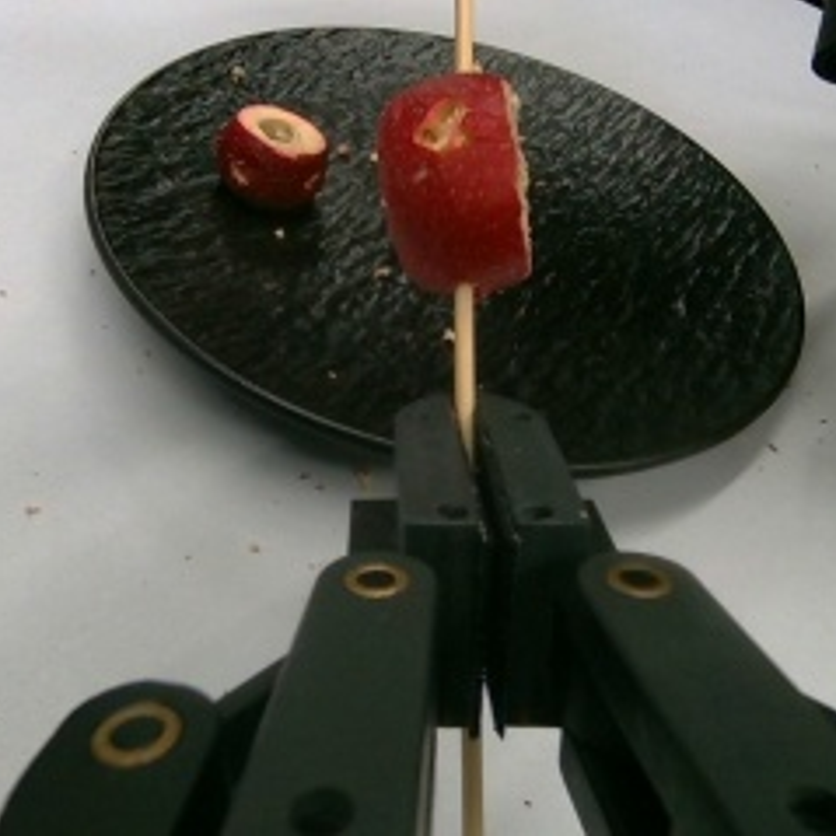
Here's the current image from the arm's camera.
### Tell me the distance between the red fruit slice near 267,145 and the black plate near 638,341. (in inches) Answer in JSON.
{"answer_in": 5}

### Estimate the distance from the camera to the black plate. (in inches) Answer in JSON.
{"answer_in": 8}

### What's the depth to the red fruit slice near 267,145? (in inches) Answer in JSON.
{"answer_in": 8}

